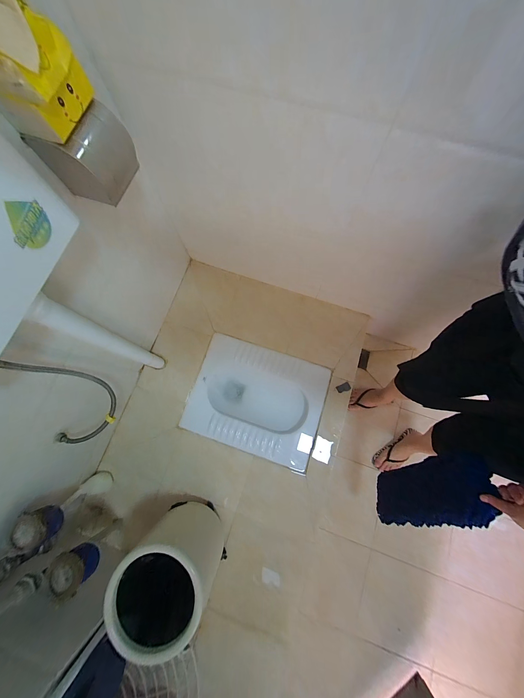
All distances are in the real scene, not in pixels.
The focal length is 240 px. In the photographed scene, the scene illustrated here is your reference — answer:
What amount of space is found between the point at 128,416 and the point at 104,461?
0.186 metres

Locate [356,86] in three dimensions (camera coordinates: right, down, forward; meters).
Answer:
(0.151, -0.421, 0.393)

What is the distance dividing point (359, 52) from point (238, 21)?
0.602 feet

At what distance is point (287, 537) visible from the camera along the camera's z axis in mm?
955

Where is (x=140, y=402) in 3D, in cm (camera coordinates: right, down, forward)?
(-50.3, 22.3, 101.3)

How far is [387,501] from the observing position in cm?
80.4

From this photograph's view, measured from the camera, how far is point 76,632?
0.641 meters

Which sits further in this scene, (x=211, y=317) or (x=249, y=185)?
(x=211, y=317)

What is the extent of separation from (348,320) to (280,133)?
745 millimetres

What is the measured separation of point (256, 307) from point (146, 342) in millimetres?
500

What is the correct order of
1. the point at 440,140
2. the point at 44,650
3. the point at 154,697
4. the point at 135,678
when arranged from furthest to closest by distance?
the point at 135,678 → the point at 154,697 → the point at 44,650 → the point at 440,140

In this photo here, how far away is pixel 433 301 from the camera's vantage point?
0.839 metres

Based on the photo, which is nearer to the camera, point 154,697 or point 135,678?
point 154,697

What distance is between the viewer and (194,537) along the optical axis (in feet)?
2.514

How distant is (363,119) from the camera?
0.437 meters

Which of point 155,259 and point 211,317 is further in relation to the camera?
point 211,317

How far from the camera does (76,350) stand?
0.704 meters

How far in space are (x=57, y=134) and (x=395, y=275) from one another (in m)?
0.875

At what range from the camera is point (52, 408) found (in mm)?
694

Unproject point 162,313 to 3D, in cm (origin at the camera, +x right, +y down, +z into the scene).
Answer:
(-44.8, -16.1, 110.8)

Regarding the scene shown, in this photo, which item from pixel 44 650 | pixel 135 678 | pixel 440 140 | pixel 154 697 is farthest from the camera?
pixel 135 678

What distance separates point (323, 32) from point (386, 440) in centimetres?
130.3

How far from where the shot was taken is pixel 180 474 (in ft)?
3.174
